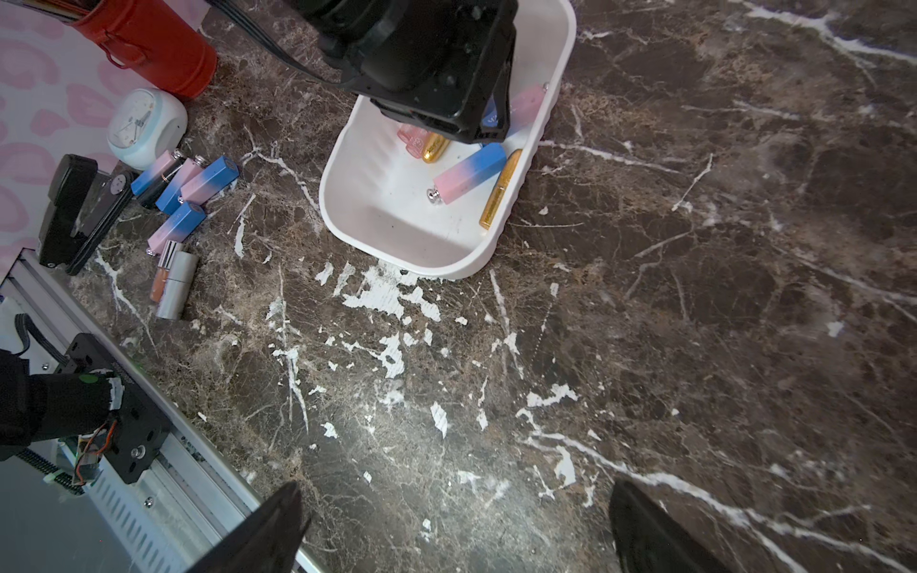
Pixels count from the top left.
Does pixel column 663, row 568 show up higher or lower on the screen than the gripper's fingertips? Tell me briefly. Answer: Pixel column 663, row 568 is lower in the camera image.
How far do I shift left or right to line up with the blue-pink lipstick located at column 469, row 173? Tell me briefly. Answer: Something like 1.2 centimetres to the right.
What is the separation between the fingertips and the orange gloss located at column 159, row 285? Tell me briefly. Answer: Something like 44.5 centimetres.
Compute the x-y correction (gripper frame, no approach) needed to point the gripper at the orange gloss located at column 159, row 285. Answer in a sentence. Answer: You'd move 34.6 centimetres to the left and 7.7 centimetres down.
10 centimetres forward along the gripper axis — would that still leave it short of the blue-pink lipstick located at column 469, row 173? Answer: Yes
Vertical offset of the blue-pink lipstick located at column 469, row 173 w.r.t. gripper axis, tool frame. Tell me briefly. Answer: 4.3 centimetres up in the wrist view.
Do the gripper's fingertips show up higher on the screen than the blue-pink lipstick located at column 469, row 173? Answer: No.
